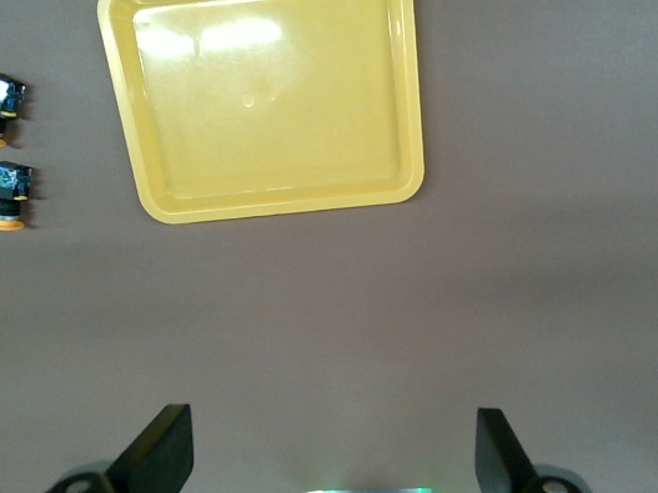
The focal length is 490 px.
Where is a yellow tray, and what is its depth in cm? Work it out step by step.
Pixel: (266, 76)
Opposite edges: (118, 103), (417, 74)
Size in pixels = √((417 − 118)² + (103 − 74)²) = 300 px
Real size ≈ 33.4 cm
Distance = focal length × real size ÷ size in pixels = 490 × 33.4 ÷ 300 = 54.6 cm
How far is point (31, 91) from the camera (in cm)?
55.4
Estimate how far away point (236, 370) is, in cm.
65.3
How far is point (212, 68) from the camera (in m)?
0.55
